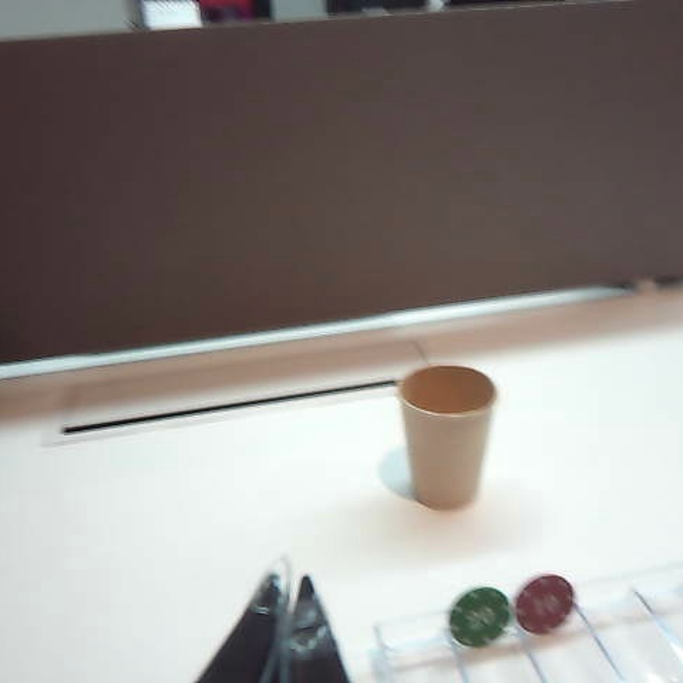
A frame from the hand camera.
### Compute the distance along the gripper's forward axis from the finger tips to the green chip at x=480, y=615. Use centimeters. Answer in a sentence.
The approach-axis offset between the TCP and the green chip at x=480, y=615 is 18.7 centimeters.

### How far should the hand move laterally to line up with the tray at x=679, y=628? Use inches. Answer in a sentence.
The left/right displacement of the tray at x=679, y=628 relative to the tool tip is 7.9 inches right.

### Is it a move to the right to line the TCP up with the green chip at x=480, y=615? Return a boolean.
true

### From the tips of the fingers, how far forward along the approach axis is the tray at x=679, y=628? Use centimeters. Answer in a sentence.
The gripper's remaining advance to be level with the tray at x=679, y=628 is 19.0 centimeters.

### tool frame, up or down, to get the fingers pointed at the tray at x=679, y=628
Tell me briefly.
Move the gripper down.

